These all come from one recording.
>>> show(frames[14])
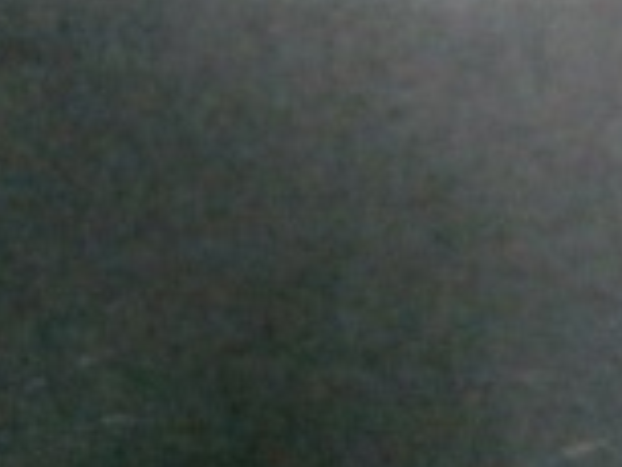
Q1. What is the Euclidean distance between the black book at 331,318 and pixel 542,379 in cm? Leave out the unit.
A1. 1.6

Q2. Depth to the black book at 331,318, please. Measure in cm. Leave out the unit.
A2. 5.9

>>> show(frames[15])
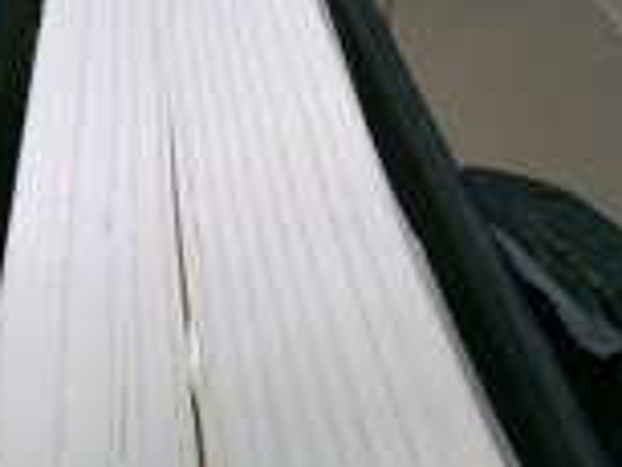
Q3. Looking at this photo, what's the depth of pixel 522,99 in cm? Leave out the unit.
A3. 26.8

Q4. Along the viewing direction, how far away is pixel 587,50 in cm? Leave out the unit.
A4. 24.4

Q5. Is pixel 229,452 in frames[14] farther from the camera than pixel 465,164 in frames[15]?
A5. No.

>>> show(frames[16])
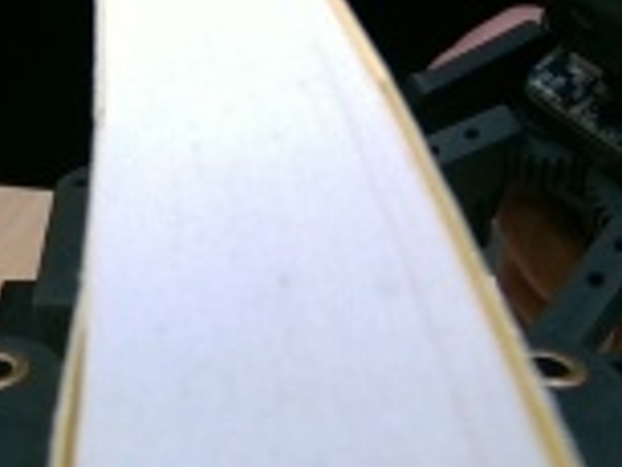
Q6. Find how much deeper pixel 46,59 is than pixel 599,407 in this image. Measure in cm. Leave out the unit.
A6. 106.2

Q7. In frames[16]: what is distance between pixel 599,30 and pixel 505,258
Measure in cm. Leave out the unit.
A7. 7.3

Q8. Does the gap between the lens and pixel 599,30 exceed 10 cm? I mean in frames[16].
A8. Yes.

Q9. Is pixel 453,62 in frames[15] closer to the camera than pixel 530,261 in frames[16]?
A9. No.

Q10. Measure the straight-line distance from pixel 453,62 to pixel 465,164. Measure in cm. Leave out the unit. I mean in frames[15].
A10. 3.3

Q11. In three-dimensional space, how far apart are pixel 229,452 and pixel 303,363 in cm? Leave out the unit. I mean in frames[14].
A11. 0.8

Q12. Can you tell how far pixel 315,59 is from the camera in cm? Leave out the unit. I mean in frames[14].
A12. 5.5

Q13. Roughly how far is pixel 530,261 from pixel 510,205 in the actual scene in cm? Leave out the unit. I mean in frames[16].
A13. 1.6

